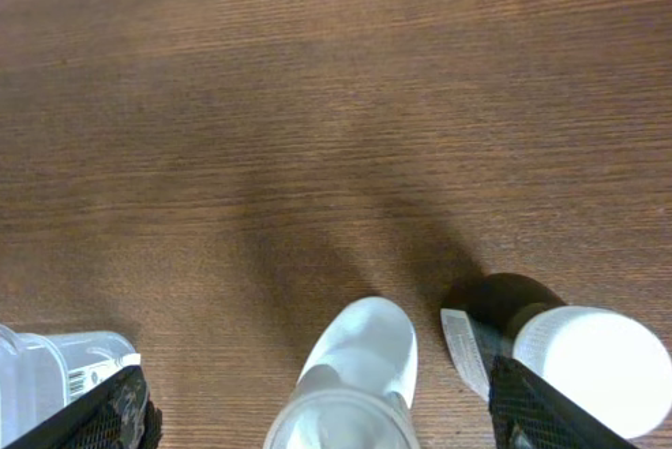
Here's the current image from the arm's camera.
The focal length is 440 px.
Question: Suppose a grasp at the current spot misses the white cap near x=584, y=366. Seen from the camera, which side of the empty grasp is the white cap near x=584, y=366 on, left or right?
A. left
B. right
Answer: B.

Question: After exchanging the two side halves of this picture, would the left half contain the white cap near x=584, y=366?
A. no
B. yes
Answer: B.

